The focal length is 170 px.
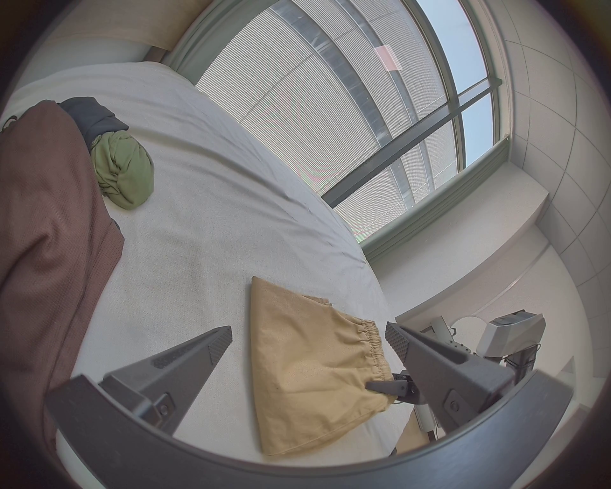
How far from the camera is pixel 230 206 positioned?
33.2cm

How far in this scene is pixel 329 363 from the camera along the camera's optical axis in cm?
22.6

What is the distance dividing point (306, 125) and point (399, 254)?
5.772 ft

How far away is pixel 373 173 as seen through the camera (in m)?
1.285

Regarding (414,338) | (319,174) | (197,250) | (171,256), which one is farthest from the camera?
(319,174)

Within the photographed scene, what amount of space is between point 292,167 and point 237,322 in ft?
4.160

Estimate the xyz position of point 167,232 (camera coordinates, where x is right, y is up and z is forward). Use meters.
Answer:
(-0.193, 0.018, 0.189)

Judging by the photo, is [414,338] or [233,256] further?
[233,256]

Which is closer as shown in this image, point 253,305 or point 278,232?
point 253,305

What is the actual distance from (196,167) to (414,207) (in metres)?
1.973

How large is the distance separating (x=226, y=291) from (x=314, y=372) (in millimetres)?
171

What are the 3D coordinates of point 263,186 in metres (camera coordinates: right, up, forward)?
(-0.139, 0.195, 0.521)

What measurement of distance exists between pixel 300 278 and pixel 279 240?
0.107m

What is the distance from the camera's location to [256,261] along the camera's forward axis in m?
0.305

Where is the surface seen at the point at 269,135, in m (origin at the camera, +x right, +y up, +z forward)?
(-0.252, 0.769, 1.017)

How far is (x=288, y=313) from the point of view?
9.67 inches

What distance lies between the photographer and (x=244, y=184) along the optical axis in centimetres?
42.1

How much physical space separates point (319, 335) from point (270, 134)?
1.226 meters

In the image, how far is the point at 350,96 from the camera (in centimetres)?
90.2

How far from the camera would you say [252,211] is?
1.272 ft

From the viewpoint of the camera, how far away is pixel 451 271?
1455 millimetres

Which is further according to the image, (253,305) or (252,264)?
(252,264)

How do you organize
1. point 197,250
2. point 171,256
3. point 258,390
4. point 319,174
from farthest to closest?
1. point 319,174
2. point 197,250
3. point 171,256
4. point 258,390
